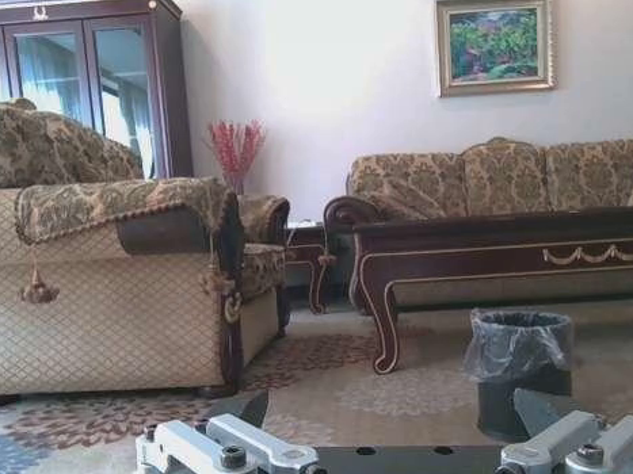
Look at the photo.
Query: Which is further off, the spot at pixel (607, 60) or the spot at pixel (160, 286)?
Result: spot at pixel (607, 60)
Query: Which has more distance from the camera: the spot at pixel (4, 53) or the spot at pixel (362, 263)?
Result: spot at pixel (4, 53)
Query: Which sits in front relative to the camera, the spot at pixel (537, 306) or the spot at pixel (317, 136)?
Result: spot at pixel (537, 306)
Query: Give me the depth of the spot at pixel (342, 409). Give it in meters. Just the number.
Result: 1.46
